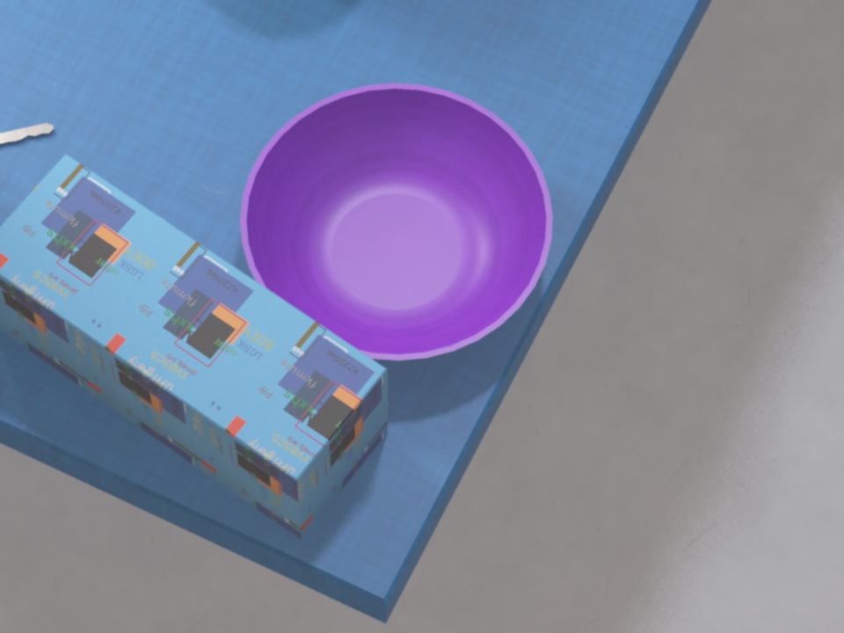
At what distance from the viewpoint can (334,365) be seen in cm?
132.0

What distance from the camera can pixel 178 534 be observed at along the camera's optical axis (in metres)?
2.12

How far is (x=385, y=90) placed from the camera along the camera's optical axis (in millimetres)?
1427

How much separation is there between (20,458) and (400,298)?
790mm

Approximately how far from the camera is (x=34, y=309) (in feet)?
4.41

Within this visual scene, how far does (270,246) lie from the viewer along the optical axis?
1407 mm

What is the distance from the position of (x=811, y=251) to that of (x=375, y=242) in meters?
0.86

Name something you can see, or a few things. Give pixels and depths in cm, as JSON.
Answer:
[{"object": "bowl", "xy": [398, 219], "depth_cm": 143.4}]

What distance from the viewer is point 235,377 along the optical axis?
51.85 inches

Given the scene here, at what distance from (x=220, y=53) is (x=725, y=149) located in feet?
2.80

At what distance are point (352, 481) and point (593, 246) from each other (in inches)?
34.36

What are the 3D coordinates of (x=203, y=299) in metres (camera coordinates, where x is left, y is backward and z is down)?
(0.102, -1.334, -0.008)

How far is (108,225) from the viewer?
1.35 m

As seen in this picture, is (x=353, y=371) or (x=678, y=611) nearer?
(x=353, y=371)

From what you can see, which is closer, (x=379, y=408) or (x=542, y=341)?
(x=379, y=408)

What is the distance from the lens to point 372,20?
1.49 m

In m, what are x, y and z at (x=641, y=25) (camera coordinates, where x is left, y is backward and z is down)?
(-0.115, -1.490, -0.152)
